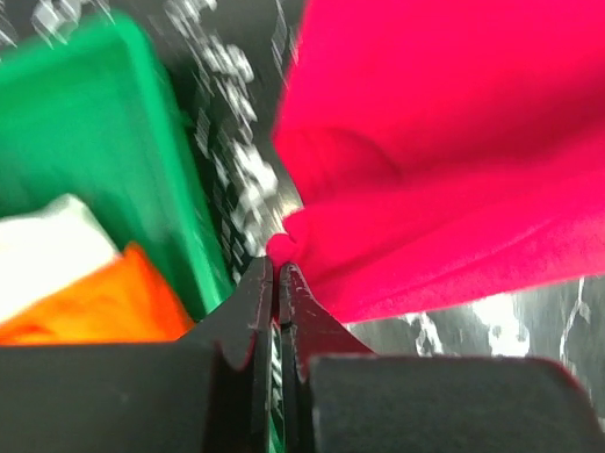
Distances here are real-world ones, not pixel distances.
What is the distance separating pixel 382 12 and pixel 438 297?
182 millimetres

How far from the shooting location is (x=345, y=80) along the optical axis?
0.974ft

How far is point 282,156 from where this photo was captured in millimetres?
314

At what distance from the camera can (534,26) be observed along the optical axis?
277 mm

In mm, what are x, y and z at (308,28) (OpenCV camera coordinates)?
(4, -132, 297)

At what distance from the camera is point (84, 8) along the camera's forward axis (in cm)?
31.6

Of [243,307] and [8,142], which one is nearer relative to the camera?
[243,307]

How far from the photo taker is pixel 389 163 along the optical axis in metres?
0.299

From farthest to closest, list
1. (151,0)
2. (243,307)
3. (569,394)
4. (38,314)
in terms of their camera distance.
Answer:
1. (151,0)
2. (38,314)
3. (243,307)
4. (569,394)

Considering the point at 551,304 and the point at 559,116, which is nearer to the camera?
the point at 559,116

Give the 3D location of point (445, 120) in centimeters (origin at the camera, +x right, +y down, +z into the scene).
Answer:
(9.1, -6.8, 29.2)

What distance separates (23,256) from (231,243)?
0.135 metres

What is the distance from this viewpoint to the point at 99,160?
1.088ft

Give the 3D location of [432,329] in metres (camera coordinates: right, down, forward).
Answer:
(0.091, 0.072, 0.322)

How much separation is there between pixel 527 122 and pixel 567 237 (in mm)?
76

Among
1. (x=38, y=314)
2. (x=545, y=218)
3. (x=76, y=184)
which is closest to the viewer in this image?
(x=545, y=218)

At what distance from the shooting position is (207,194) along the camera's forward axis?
0.327 m

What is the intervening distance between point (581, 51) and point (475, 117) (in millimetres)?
71

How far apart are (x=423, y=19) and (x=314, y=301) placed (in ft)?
0.798

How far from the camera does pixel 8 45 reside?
32.7cm

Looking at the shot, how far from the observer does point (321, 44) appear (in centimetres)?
29.7

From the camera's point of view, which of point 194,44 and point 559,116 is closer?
point 559,116

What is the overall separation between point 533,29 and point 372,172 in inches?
5.14
